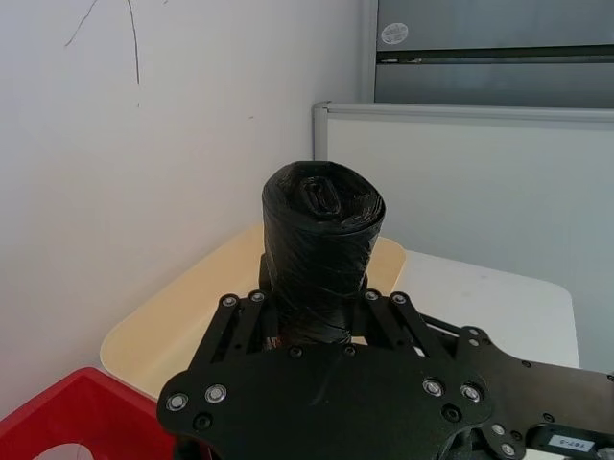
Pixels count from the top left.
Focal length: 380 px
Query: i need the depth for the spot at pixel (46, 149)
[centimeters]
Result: 32.8 centimeters
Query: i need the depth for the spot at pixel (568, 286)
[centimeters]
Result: 72.1 centimeters
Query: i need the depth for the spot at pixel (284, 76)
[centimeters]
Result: 61.6 centimeters
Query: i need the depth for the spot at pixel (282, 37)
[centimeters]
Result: 58.8 centimeters
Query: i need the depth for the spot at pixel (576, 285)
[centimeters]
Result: 71.3 centimeters
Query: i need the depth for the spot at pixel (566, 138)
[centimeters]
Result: 63.5 centimeters
